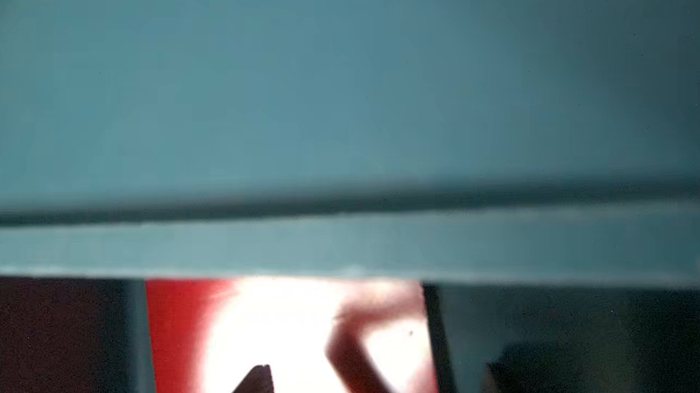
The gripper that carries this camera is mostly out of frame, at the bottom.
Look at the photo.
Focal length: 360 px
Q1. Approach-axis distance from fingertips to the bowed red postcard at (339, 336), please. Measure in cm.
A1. ~1.1cm

